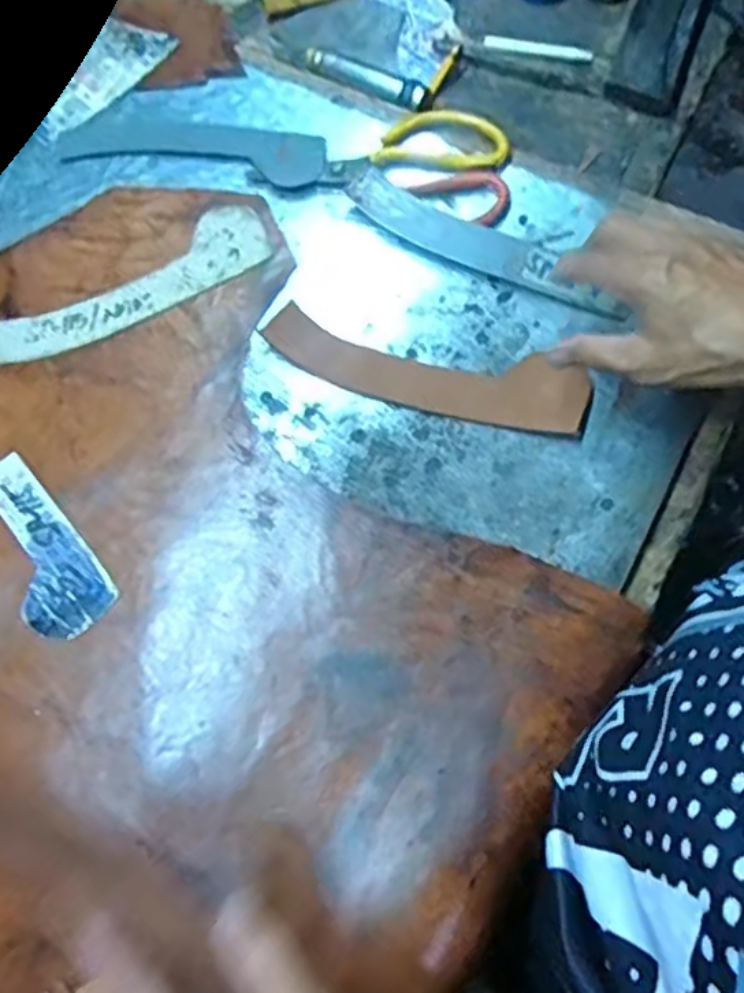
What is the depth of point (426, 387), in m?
0.513
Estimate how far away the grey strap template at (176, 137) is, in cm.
58.3
